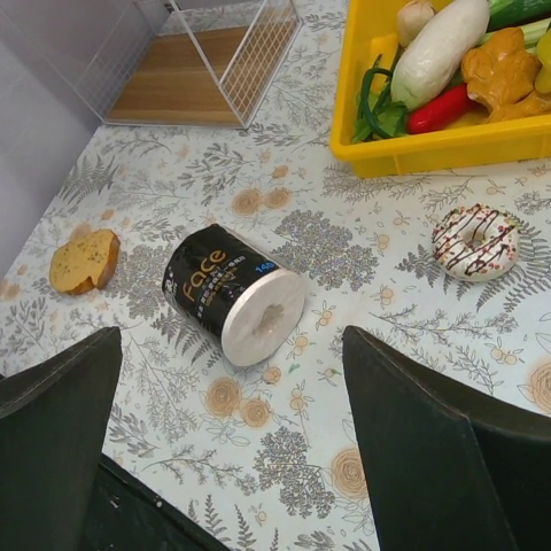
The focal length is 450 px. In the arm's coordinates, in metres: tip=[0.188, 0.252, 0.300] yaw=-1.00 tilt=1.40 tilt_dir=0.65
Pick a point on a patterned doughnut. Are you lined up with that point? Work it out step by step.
Patterned doughnut: at (475, 241)
Spot straight below the gripper: (390, 454)
Gap right in the image: about 0.104 m
Gap up in the image: about 0.160 m
Image right, in the arm's axes = (cos(yaw), sin(yaw)) = (cos(-1.00), sin(-1.00)) = (0.540, -0.841)
Image up, in the arm's axes = (-sin(yaw), cos(yaw)) = (0.841, 0.540)
Move = gap right * image right + gap up * image up = 0.104 * (0.540, -0.841) + 0.160 * (0.841, 0.540) = (0.191, -0.001) m
New position = tip + move = (0.188, 0.252) + (0.191, -0.001) = (0.379, 0.251) m
Distance to move = sqrt(0.191^2 + (-0.001)^2) = 0.191 m
Lined up (within 0.02 m)? 0.191 >= 0.02, so no
